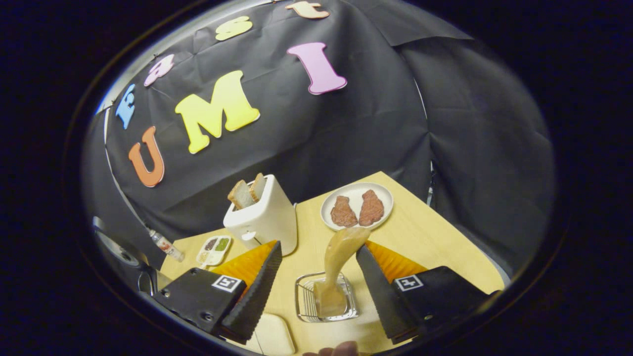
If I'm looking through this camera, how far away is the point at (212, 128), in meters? 0.529m
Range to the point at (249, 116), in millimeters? 548mm
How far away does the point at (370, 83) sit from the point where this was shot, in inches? 22.0in
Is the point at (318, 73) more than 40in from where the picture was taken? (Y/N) N
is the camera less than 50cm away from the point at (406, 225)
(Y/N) Y
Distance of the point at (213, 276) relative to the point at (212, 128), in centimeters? 68.3cm
